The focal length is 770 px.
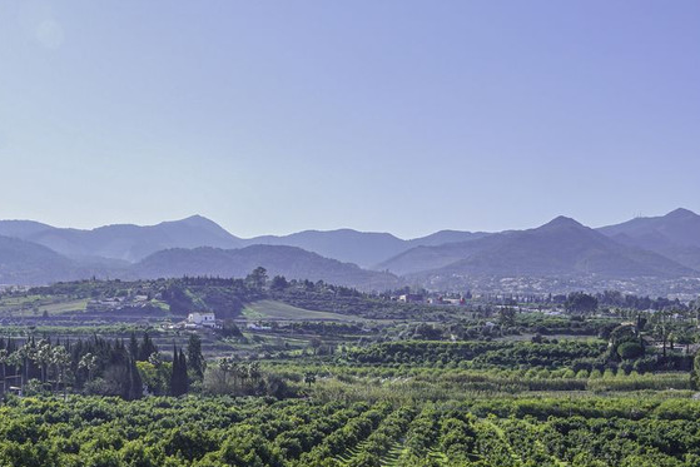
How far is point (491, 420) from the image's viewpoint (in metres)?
51.3

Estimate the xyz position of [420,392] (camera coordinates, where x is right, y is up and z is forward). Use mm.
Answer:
(5704, -13585, 65364)

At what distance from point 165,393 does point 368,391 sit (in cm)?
1677

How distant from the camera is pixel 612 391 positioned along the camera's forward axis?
2721 inches

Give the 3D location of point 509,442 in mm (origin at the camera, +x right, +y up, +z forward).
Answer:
(8656, -11698, 43199)

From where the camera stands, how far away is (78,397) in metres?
51.9

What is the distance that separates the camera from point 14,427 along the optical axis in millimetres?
29132

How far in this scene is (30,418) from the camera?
33.6 meters

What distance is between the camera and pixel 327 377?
7278 cm

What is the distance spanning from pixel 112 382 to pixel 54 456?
3443 centimetres

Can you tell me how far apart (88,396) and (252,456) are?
28.9m

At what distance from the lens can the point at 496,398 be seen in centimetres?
6133

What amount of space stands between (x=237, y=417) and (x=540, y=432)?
1837 centimetres

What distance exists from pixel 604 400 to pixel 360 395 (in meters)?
18.8

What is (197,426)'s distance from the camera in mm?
37443

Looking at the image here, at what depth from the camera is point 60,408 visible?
42.2 m

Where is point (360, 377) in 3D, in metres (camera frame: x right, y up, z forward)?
(0.73, -14.23, 75.08)
